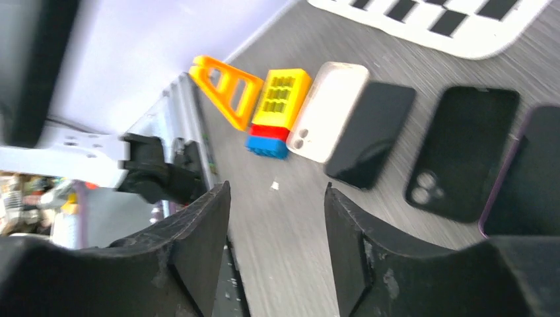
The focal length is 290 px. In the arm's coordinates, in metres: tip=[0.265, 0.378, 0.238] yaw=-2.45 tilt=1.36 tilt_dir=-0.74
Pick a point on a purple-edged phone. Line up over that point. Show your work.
Purple-edged phone: at (522, 211)
Where the gripper would land: (381, 245)
Error right in the image ≈ 0.132 m
Error up in the image ≈ 0.020 m
Image right, in the arm's axes = (cos(yaw), sin(yaw)) = (cos(-2.45), sin(-2.45)) = (-0.770, -0.638)
Image up, in the arm's axes = (-sin(yaw), cos(yaw)) = (0.638, -0.770)
Move = error right × image right + error up × image up = 0.132 × (-0.770, -0.638) + 0.020 × (0.638, -0.770) = (-0.089, -0.100) m
Target = tip + move = (0.265, 0.378) + (-0.089, -0.100) = (0.176, 0.278) m
Distance to move = √((-0.089)² + (-0.100)²) = 0.134 m
Lined up before the move (within 0.02 m)? 0.134 ≥ 0.02, so no
